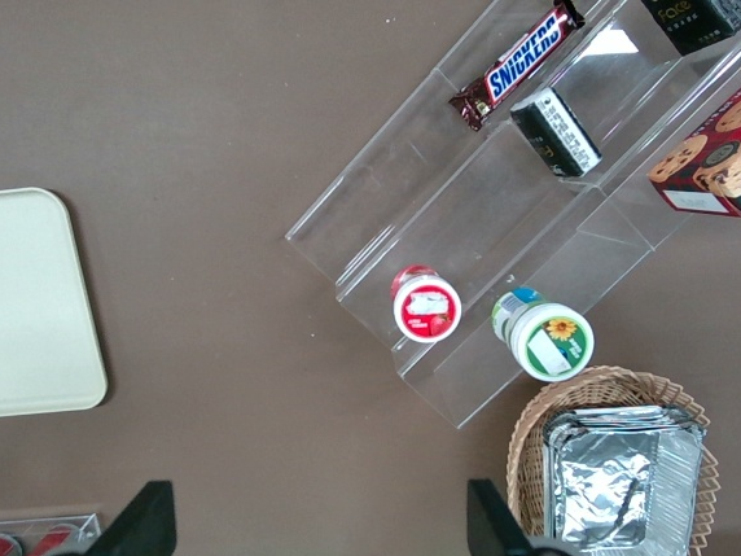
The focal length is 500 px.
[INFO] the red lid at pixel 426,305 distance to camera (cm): 41
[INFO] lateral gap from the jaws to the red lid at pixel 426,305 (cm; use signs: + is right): +7
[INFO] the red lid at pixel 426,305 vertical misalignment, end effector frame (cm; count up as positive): +3
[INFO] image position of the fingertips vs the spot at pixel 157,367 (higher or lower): lower
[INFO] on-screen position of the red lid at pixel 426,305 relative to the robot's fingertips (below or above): above
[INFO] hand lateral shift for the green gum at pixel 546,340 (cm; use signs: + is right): +14
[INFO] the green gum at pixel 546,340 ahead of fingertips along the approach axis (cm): 20
